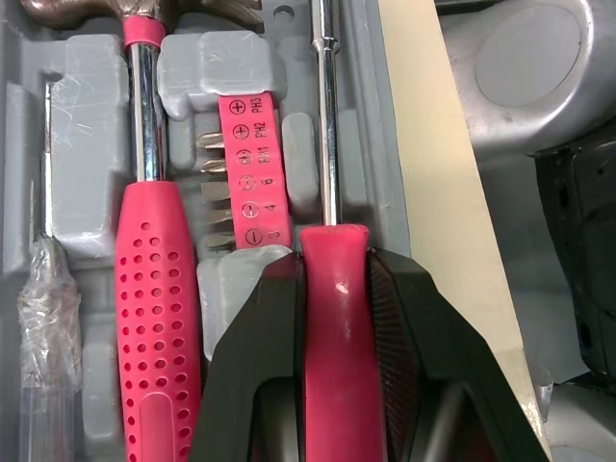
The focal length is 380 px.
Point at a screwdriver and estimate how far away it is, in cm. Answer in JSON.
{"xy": [343, 413], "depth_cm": 8.8}
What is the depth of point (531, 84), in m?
0.214
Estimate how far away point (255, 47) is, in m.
0.115
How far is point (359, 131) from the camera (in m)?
0.114
